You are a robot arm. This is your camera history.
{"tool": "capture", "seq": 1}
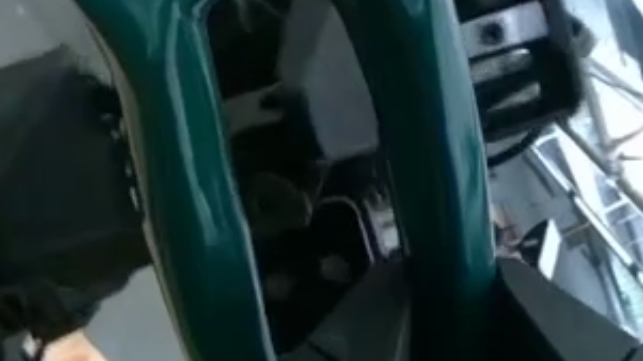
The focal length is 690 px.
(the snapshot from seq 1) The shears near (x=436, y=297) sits 0.09m from the camera.
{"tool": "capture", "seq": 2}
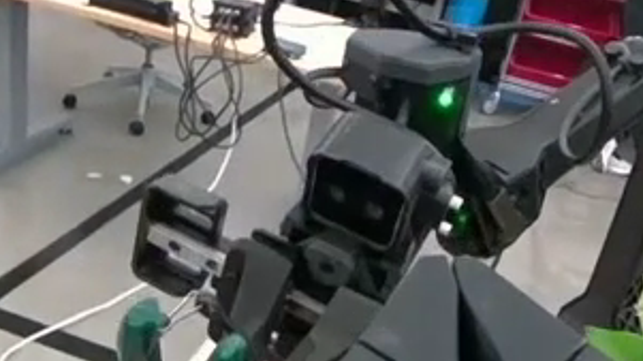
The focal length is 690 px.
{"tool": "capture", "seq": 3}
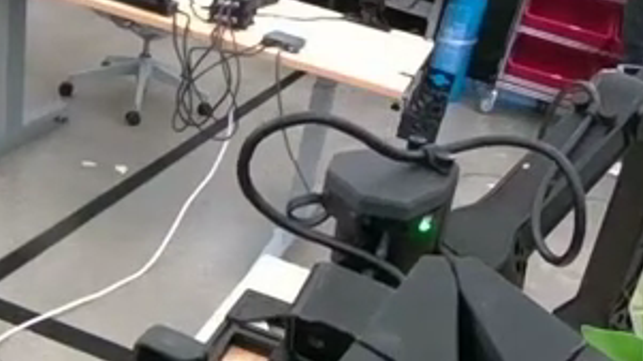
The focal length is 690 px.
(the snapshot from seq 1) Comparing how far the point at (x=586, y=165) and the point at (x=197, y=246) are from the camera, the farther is the point at (x=586, y=165).
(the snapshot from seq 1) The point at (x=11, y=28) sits 2.94m from the camera.
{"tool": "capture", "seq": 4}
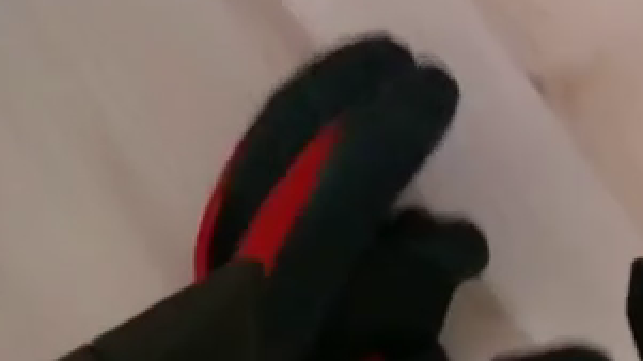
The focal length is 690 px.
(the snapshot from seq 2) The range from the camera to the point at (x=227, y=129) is 3.38m.
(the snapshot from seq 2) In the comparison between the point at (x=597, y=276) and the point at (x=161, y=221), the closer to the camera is the point at (x=161, y=221).
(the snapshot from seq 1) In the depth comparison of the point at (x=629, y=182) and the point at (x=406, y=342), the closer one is the point at (x=406, y=342).
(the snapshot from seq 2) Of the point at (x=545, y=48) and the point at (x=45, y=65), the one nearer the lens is the point at (x=45, y=65).
